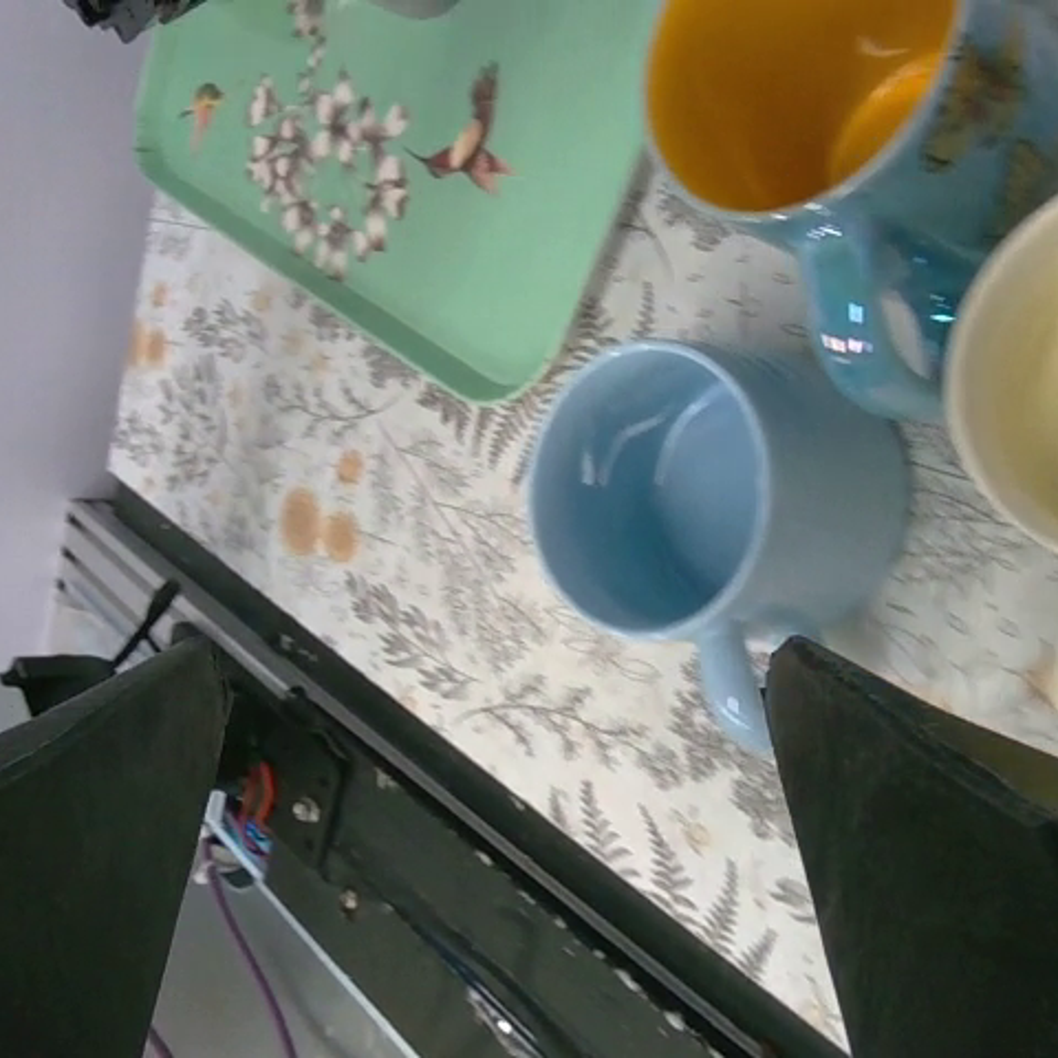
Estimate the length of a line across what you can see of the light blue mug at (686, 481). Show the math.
True span ≈ 12.0 cm
Opposite edges: (567, 387), (851, 611)
Span in the image = √((851 - 567)² + (611 - 387)²) = 362 px
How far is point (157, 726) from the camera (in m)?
0.12
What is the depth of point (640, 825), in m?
0.39
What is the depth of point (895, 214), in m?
0.23
